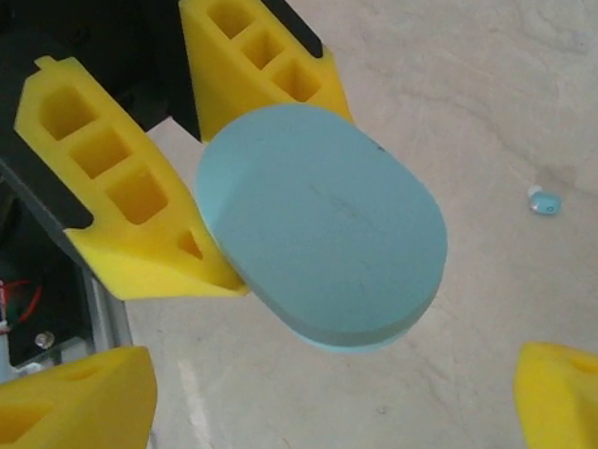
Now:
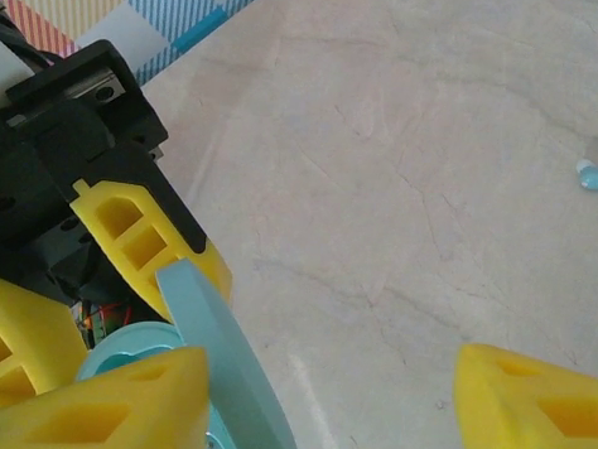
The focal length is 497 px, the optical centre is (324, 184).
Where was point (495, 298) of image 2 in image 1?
[443, 307]
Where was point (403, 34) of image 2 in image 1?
[371, 45]
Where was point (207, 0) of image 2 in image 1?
out of view
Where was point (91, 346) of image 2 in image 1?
out of view
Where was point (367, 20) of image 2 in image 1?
[336, 26]
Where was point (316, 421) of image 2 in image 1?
[247, 422]
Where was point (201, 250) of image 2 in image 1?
moved
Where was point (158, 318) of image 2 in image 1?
[74, 301]
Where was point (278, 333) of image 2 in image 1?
[213, 327]
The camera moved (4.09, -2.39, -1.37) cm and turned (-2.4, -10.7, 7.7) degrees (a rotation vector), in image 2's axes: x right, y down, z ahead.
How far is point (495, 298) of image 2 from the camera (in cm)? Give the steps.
Match in image 1: (443, 307)
Lens distortion: small
Corrected for the turn = (443, 307) rotated by (2.4, 10.7, -7.7) degrees = (561, 268)
Parallax in x = 561 − 495 = 66 px
Pixels from centre = 561 − 324 = 237 px
Depth = (focal length × move right − pixels from centre × move ahead) ÷ parallax = (497 × 4.09 − 237 × (-1.37)) ÷ 66 = (2032.73 − (-324.69)) ÷ 66 = 2357.42 ÷ 66 = 35.7 cm
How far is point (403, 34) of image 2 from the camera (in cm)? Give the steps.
Match in image 1: (371, 45)
Lens distortion: small
Corrected for the turn = (371, 45) rotated by (2.4, 10.7, -7.7) degrees = (447, 6)
Parallax in x = 447 − 403 = 44 px
Pixels from centre = 447 − 324 = 123 px
Depth = (focal length × move right − pixels from centre × move ahead) ÷ parallax = (497 × 4.09 − 123 × (-1.37)) ÷ 44 = (2032.73 − (-168.51)) ÷ 44 = 2201.24 ÷ 44 = 50.0 cm
